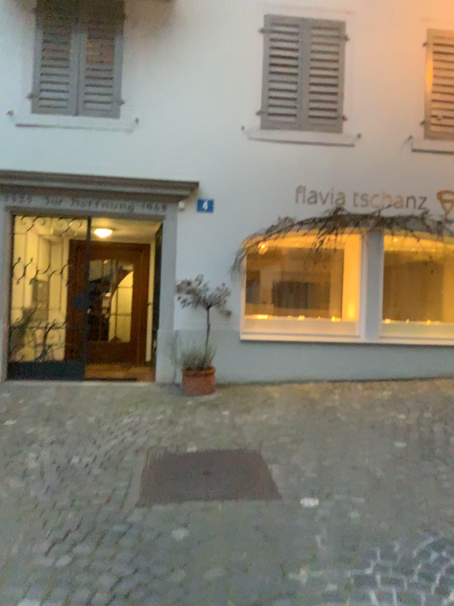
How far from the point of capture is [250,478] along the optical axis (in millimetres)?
3299

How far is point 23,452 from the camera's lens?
3777mm

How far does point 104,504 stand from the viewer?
2.92 m

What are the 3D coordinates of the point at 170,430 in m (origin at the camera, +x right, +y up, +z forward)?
(-0.48, -1.16, 4.32)

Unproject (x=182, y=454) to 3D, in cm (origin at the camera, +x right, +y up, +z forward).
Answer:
(-33, -118, 374)

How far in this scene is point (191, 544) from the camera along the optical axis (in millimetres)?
2461

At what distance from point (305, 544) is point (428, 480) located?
121 centimetres

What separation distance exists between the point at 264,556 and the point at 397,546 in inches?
25.9

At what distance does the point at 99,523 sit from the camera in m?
2.69

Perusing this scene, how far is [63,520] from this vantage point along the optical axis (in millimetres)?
2732

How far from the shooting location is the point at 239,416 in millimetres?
4723

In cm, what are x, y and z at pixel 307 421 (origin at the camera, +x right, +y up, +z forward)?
(74, -114, 455)

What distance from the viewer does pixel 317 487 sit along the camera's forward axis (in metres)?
3.13

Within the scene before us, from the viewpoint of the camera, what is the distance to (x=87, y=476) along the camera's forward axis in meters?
3.34
